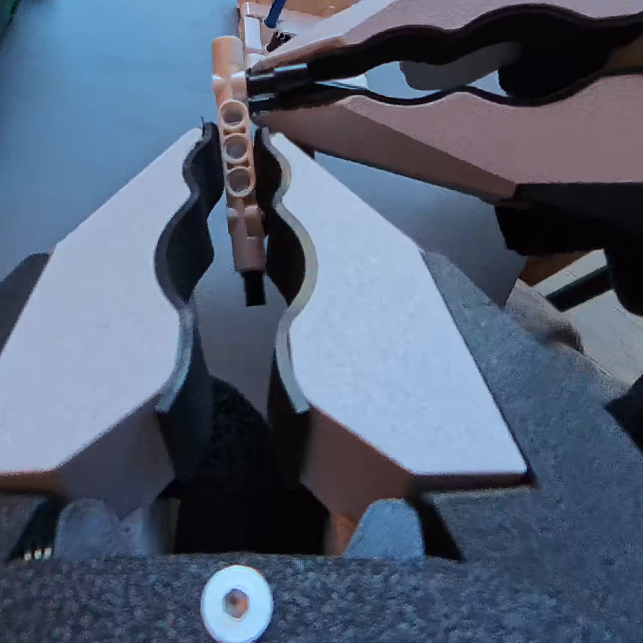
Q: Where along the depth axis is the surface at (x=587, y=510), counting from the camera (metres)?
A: 0.071 m from the camera.
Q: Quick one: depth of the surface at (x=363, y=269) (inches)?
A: The surface at (x=363, y=269) sits about 3.7 in away.
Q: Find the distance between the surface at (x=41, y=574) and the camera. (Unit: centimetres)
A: I'd estimate 5.4 cm.
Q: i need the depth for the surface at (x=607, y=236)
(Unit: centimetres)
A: 15.5 cm.
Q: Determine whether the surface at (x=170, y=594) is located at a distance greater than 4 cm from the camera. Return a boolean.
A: true
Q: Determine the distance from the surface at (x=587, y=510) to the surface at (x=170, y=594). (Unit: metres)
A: Straight line: 0.043 m.
